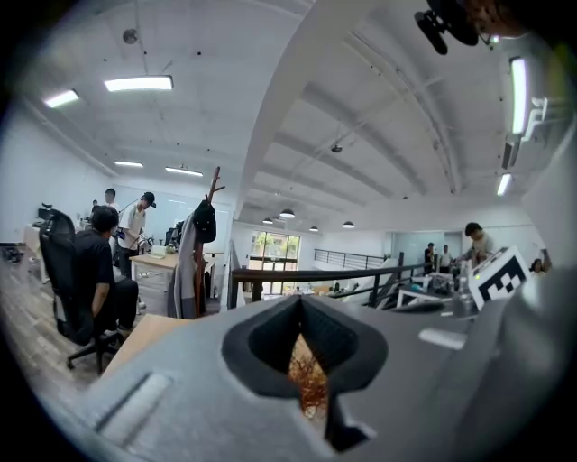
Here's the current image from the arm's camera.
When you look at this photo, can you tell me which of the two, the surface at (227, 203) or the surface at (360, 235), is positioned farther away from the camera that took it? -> the surface at (360, 235)
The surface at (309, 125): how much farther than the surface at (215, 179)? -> about 143 centimetres
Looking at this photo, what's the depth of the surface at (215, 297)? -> about 202 centimetres
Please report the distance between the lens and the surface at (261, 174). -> about 415 centimetres
